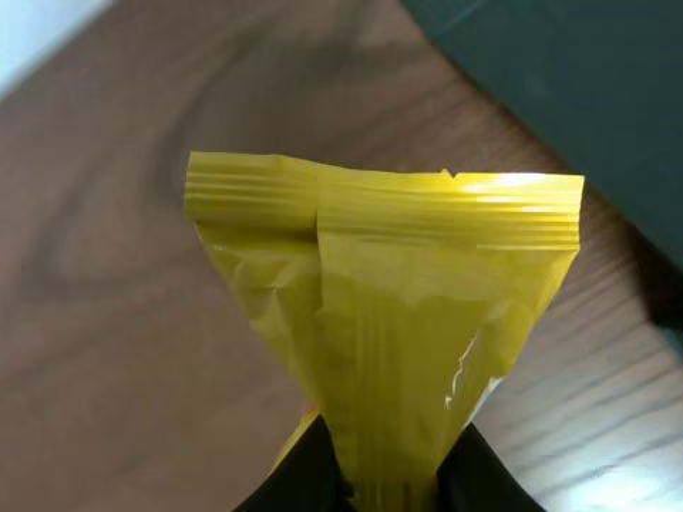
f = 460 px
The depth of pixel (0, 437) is 261 millimeters.
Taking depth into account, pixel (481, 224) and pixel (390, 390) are 32 millimeters apart.
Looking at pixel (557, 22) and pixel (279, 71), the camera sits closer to pixel (557, 22).
